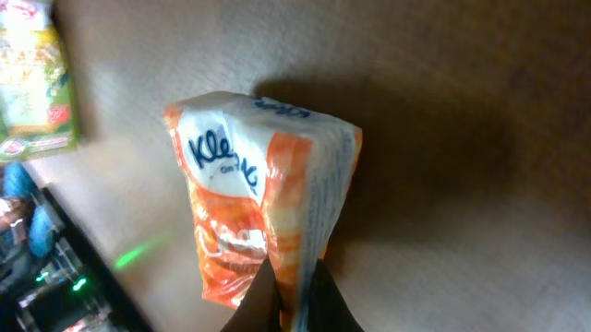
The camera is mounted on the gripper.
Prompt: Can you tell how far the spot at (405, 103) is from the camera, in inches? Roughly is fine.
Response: 3 in

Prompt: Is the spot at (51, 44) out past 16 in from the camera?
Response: No

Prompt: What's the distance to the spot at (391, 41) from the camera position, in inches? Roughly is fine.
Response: 3 in

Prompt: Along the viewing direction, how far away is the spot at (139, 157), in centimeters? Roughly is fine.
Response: 19 cm

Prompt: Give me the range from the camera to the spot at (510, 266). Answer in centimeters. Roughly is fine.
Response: 7 cm

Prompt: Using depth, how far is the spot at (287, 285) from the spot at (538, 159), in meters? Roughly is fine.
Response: 0.06 m

